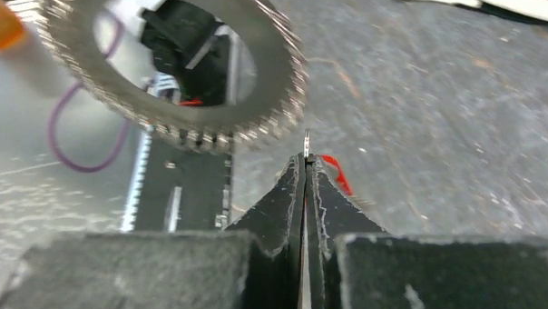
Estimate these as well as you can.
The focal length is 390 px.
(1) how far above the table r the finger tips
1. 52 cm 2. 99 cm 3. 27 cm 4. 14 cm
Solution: 3. 27 cm
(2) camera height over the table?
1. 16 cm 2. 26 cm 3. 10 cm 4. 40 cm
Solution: 4. 40 cm
